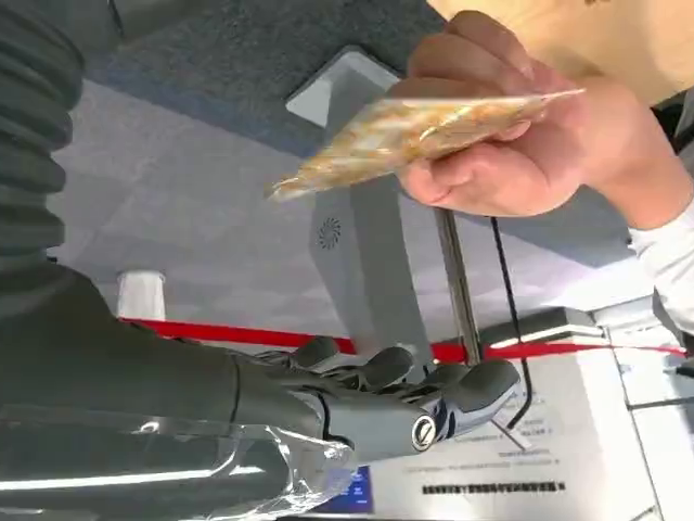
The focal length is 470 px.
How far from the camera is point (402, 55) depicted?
4.597 ft

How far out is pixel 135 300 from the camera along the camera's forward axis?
2617mm

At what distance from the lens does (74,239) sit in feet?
7.512

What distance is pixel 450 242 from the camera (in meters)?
1.514

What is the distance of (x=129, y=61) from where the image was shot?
1296 mm

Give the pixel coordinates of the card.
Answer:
(410, 136)

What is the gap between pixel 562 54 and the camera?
424mm
